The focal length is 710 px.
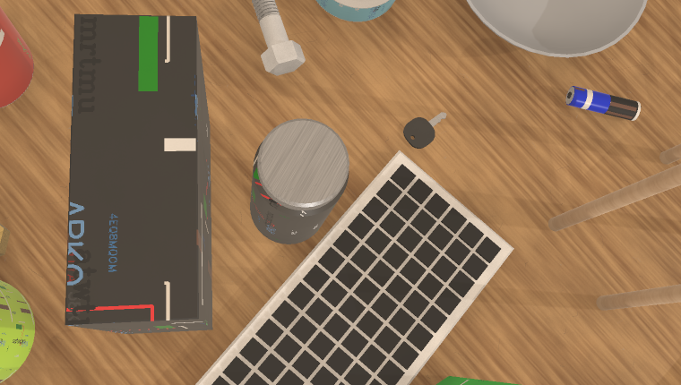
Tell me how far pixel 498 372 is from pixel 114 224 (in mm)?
361

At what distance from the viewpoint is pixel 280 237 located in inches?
22.03

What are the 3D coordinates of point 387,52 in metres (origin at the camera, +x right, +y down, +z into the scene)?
(0.043, -0.127, 0.644)

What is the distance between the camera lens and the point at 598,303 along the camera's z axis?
617 mm

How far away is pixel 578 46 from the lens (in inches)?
25.34

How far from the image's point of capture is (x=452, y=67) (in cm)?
65.0

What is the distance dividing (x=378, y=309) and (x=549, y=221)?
177 mm

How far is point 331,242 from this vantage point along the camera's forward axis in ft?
1.918

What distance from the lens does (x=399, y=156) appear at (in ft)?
1.998

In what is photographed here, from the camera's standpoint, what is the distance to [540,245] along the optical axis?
0.624 m

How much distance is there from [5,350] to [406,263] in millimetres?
305

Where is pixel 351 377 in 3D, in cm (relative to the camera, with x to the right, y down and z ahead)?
(0.9, 14.6, 56.1)

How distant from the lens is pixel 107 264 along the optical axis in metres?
0.369

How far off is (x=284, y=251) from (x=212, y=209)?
0.226 ft

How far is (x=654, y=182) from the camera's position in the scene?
0.468 metres

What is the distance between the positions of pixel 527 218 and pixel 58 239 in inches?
15.58

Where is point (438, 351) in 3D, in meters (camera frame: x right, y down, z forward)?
(0.082, 0.133, 0.592)
